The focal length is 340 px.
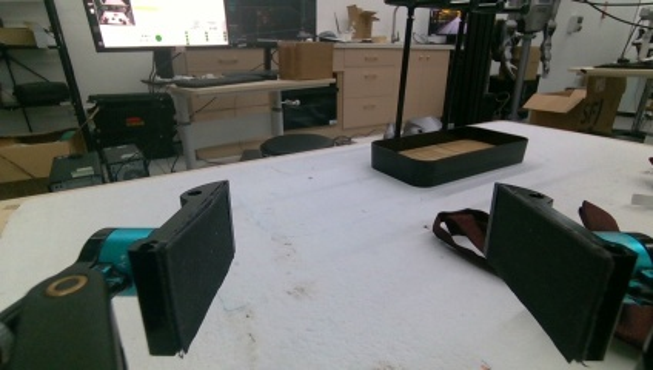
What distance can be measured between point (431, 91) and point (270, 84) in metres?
2.295

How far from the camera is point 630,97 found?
11.241 ft

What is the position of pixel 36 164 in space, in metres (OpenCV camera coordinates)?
(-1.663, -0.120, 1.897)

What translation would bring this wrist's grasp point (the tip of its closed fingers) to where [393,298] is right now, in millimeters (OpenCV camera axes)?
(31, 61, 87)

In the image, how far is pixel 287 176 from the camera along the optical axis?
1.298 feet

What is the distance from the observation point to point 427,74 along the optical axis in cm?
325.8

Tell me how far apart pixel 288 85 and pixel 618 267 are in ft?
5.214

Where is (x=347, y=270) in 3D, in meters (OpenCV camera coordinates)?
(0.014, 0.058, 0.227)

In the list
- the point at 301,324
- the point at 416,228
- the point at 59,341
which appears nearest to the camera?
the point at 59,341

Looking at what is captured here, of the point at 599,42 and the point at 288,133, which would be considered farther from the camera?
the point at 599,42

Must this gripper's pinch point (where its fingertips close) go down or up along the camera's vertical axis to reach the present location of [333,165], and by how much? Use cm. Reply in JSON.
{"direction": "up", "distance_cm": 3.2}

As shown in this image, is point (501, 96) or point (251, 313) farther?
point (501, 96)

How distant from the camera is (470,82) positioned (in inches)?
86.09

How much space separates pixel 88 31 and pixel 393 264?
9.877 feet

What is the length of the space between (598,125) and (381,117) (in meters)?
1.651

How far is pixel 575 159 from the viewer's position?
0.449 metres

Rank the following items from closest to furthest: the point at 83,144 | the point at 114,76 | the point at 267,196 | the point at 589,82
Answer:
1. the point at 267,196
2. the point at 589,82
3. the point at 83,144
4. the point at 114,76

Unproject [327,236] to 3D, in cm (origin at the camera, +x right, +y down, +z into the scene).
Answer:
(0.0, 4.1, 26.8)

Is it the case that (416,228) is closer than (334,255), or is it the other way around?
(334,255)

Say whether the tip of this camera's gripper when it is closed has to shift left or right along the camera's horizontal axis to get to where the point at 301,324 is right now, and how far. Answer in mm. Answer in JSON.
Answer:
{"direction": "left", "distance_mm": 23}

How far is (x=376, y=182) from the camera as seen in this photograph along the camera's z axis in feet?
1.236

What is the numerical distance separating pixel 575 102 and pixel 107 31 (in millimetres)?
2394

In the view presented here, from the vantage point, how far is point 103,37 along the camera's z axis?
134.6cm

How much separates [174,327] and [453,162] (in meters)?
0.349

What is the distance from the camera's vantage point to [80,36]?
237.5 cm

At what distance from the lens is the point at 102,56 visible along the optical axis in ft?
8.089

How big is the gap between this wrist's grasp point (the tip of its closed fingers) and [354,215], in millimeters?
190
